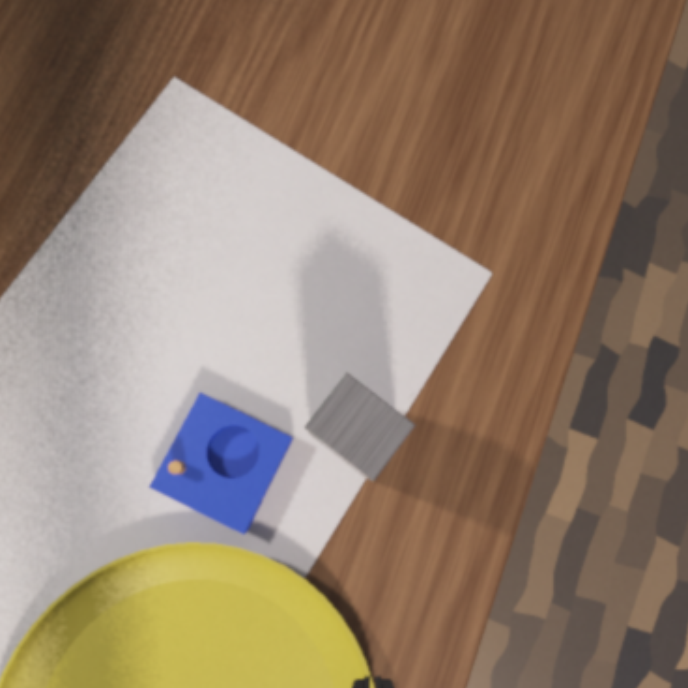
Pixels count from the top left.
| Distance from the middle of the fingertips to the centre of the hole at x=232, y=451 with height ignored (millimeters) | 91 millimeters |
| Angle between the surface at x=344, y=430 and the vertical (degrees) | 90 deg |
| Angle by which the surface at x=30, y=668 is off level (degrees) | 28 deg |
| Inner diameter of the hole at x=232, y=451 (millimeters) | 33 millimeters |
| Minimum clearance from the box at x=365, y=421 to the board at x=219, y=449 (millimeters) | 11 millimeters |
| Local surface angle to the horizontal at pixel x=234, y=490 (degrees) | 0 deg |
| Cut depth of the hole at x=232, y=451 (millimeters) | 11 millimeters |
